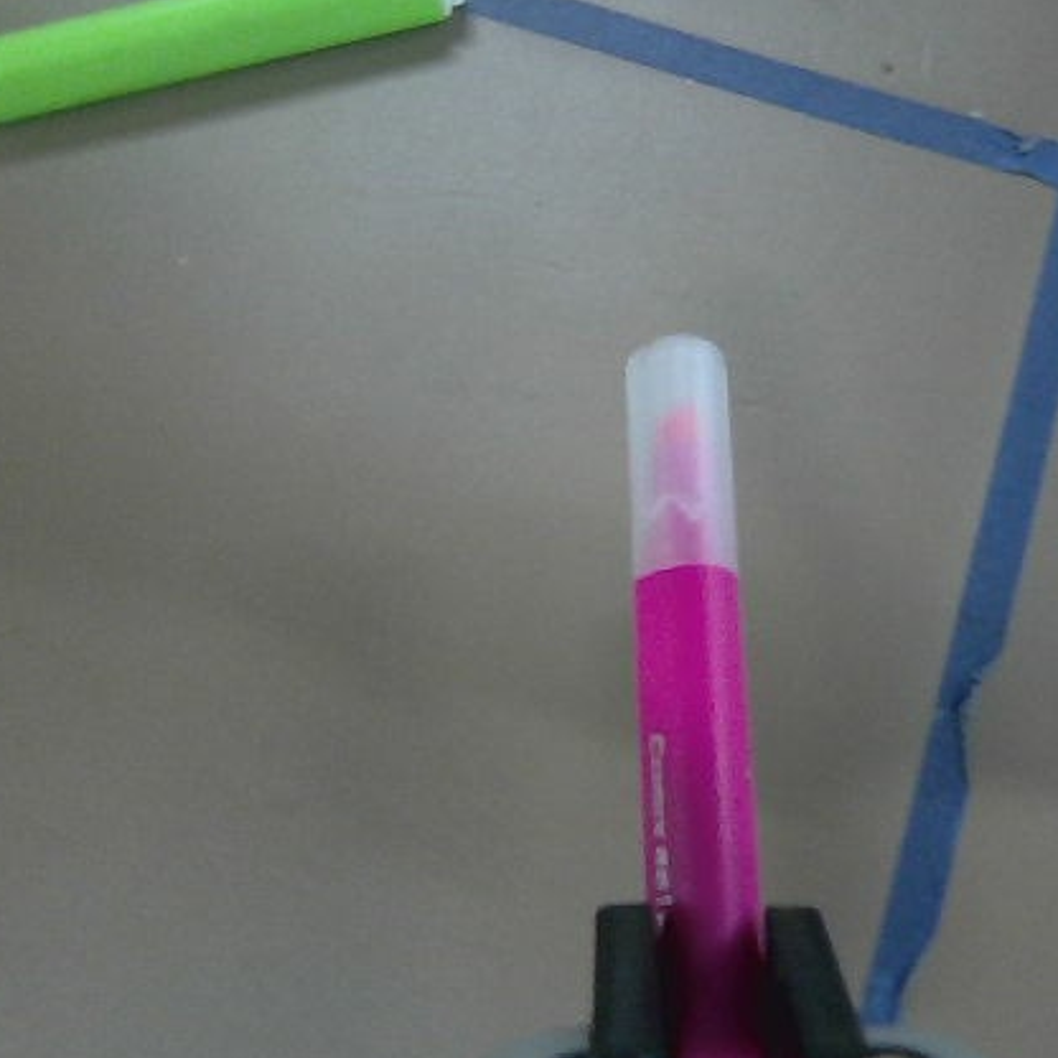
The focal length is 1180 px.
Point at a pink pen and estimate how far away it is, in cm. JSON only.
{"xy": [693, 654], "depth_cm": 16.2}
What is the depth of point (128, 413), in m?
0.226
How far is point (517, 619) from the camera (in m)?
0.220
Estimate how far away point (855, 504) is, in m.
0.228
